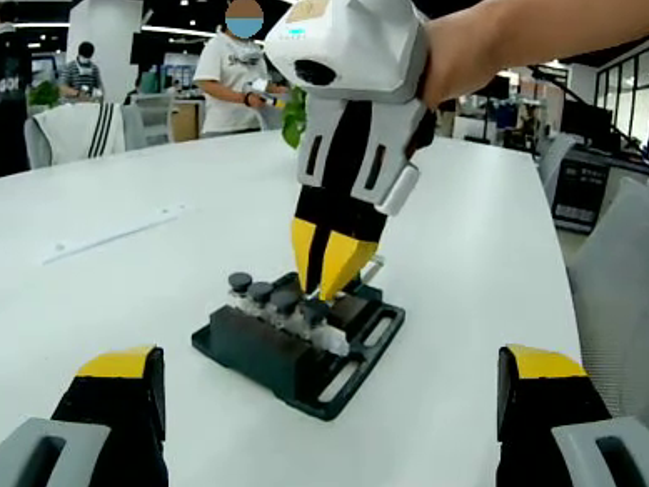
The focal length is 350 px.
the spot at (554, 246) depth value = 51.1 centimetres
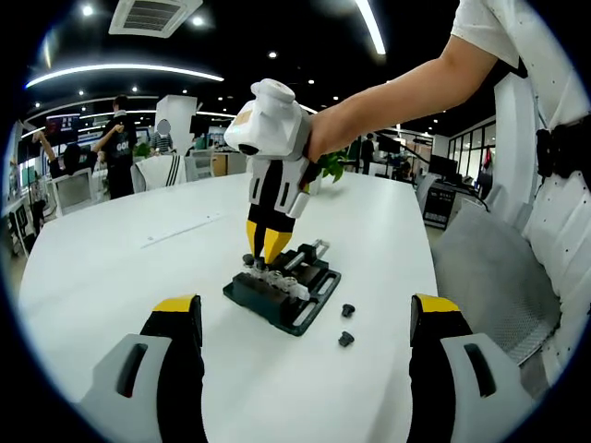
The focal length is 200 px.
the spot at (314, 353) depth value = 18.3 centimetres
